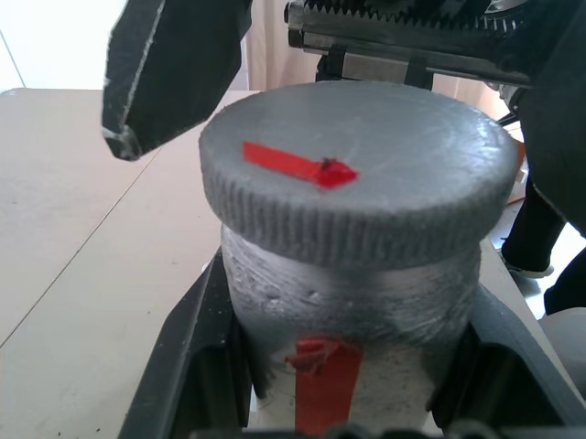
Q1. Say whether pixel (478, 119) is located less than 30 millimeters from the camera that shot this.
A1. no

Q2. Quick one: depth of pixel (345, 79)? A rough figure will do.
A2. Pixel (345, 79) sits about 11 centimeters away.

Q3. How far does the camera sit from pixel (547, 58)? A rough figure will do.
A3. Roughly 7 centimeters.

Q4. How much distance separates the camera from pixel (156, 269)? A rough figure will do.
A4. 30 centimeters or so.

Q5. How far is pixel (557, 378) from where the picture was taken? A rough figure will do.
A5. 6 centimeters.

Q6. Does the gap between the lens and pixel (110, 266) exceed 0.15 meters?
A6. yes

